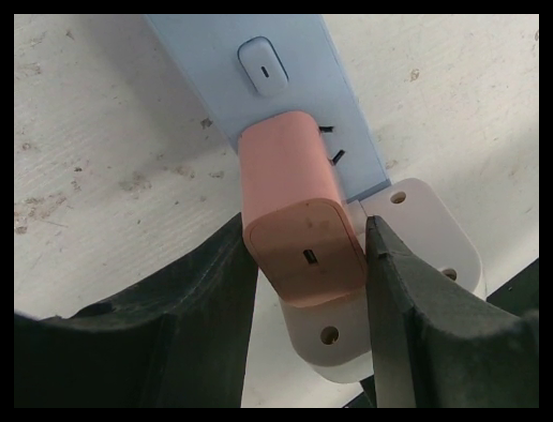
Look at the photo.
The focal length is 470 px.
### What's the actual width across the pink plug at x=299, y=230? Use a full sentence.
To grasp the pink plug at x=299, y=230, the gripper must open about 2.6 centimeters.

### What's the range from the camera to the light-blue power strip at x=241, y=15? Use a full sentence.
The light-blue power strip at x=241, y=15 has a depth from the camera of 12.5 centimeters.

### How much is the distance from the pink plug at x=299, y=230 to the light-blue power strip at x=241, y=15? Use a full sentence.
Measured in 3D, the distance from the pink plug at x=299, y=230 to the light-blue power strip at x=241, y=15 is 6.0 centimeters.

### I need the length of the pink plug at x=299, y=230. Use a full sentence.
The estimated length of the pink plug at x=299, y=230 is 5.8 centimeters.

